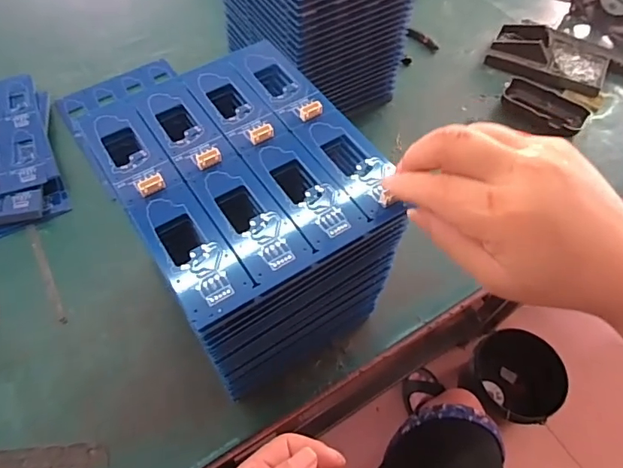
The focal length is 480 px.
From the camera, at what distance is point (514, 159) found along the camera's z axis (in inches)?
9.63

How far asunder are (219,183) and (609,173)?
0.525m

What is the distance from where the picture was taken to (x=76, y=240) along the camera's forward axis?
1.736 feet

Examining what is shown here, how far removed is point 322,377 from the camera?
1.539 feet

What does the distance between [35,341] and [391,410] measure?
0.920 meters

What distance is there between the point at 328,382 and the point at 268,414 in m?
0.064

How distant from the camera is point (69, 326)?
484 mm

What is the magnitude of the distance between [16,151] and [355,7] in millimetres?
425

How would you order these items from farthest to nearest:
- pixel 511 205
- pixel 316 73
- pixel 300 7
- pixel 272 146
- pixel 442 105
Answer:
pixel 442 105
pixel 316 73
pixel 300 7
pixel 272 146
pixel 511 205

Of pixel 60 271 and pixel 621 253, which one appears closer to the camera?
pixel 621 253

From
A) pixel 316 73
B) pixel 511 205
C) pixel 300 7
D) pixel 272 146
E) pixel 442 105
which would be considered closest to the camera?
pixel 511 205

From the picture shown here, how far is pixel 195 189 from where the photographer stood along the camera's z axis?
308mm

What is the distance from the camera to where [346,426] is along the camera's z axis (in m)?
1.162

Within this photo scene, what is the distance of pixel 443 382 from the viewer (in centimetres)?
119.0

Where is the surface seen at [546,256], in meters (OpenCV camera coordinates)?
(0.114, 0.011, 0.239)

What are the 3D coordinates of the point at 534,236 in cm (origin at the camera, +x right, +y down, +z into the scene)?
(10.8, 0.1, 23.8)

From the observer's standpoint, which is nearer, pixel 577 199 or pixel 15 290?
pixel 577 199

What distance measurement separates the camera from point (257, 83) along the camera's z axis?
1.196 feet

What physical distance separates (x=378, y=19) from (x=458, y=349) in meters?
0.936

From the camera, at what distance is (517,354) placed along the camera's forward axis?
1.232 meters

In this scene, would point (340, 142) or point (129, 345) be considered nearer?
point (340, 142)

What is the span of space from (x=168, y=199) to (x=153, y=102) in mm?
90

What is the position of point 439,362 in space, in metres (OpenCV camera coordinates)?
(0.316, 0.318, 1.207)
